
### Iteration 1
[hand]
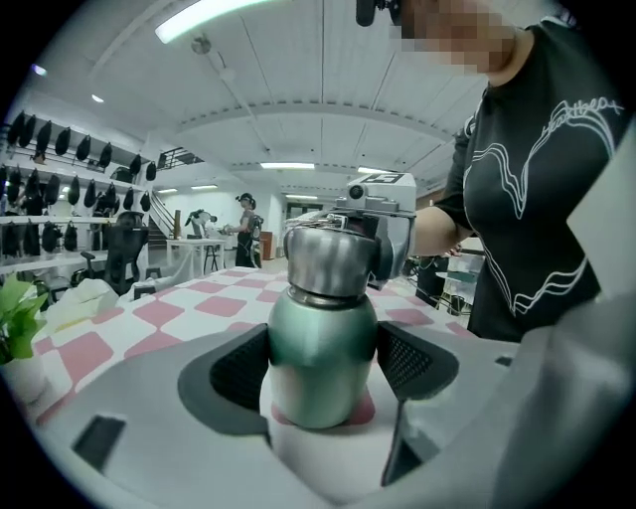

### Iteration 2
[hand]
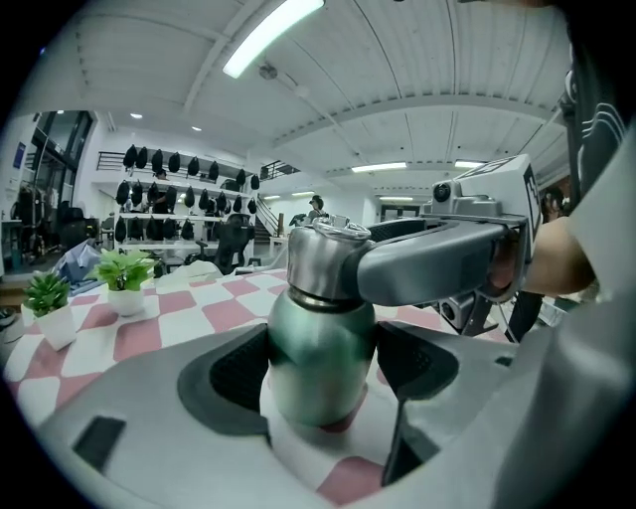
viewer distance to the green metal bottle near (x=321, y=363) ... 8 cm
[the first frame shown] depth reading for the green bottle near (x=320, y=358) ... 6 cm
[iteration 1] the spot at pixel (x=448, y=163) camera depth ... 244 cm
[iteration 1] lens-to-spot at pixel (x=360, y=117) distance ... 166 cm
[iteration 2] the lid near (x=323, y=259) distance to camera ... 8 cm
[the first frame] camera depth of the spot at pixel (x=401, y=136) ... 209 cm
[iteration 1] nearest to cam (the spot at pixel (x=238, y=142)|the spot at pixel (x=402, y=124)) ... The spot at pixel (x=402, y=124)
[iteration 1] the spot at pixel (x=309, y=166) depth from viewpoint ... 299 cm
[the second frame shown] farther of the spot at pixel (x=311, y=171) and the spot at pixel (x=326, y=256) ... The spot at pixel (x=311, y=171)
